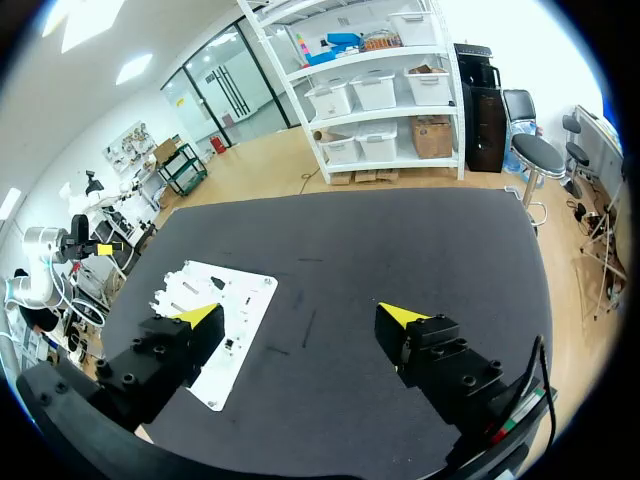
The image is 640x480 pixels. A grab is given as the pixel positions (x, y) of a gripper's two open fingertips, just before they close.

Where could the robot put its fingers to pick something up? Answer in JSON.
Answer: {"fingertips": [[243, 306], [269, 311]]}

